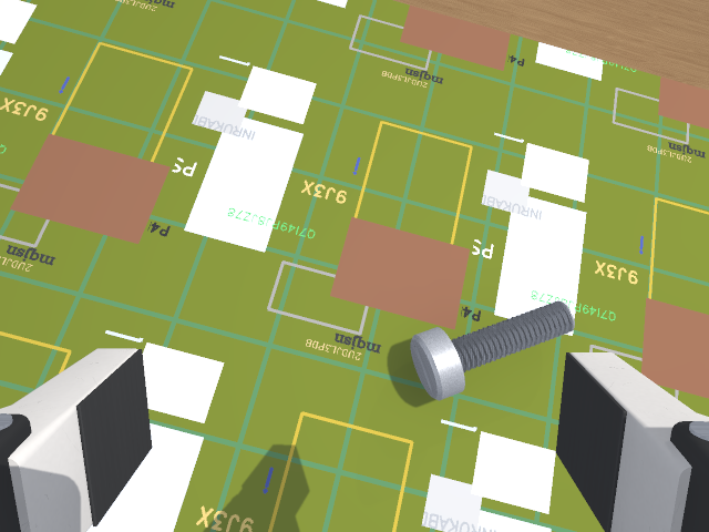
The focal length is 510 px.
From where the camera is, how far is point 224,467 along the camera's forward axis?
0.721 feet

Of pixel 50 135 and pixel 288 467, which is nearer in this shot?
pixel 288 467

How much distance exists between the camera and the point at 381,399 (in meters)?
0.235

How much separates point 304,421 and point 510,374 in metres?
0.101

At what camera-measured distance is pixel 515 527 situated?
0.737ft

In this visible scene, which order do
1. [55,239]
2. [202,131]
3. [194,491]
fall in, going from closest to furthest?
[194,491], [55,239], [202,131]

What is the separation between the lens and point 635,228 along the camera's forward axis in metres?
0.276

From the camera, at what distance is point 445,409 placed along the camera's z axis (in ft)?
0.777

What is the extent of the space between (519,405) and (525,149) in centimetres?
13.9

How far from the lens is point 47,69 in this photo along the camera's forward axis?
26.8cm

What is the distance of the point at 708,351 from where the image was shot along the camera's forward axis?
25.9 centimetres

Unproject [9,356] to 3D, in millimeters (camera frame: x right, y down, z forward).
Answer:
(-152, 40, 224)

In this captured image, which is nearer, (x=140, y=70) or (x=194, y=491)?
(x=194, y=491)

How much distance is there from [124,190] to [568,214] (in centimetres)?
23.1

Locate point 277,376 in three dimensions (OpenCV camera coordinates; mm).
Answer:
(-35, 51, 233)

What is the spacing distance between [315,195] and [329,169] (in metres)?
0.017

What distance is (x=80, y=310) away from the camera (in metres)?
0.233

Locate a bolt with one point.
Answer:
(482, 346)
